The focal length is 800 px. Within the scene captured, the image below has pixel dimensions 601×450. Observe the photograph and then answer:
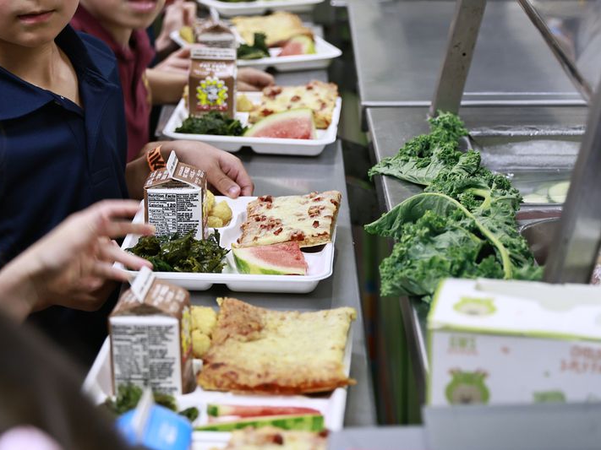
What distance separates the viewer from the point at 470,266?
1.74 m

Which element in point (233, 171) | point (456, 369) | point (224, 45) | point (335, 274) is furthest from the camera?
point (224, 45)

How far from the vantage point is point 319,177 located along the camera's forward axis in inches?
114

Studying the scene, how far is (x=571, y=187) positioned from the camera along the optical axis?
1.54 meters

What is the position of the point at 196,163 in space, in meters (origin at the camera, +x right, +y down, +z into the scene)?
(-0.35, -0.21, 2.69)

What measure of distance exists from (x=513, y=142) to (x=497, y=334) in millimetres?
1832

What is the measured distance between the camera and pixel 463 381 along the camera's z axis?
4.38ft

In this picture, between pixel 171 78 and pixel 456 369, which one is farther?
pixel 171 78

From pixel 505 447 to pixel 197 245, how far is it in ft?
3.80

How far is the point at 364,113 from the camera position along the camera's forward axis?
320cm

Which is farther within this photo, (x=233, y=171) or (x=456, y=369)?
(x=233, y=171)

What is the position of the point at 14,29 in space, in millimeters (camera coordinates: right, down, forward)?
(-814, -556, 2283)

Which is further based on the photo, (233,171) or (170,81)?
(170,81)

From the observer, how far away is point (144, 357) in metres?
1.54

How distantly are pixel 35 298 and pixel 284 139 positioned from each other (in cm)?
134

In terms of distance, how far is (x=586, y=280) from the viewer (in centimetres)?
157

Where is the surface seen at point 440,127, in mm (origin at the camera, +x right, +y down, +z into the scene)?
(459, -318, 2639)

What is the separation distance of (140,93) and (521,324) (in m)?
2.59

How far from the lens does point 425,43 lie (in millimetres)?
4137

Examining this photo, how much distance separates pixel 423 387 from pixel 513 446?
0.38 metres

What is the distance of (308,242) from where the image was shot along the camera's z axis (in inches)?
87.3

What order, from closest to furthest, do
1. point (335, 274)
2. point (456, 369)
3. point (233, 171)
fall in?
1. point (456, 369)
2. point (335, 274)
3. point (233, 171)

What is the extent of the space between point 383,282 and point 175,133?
4.96 feet
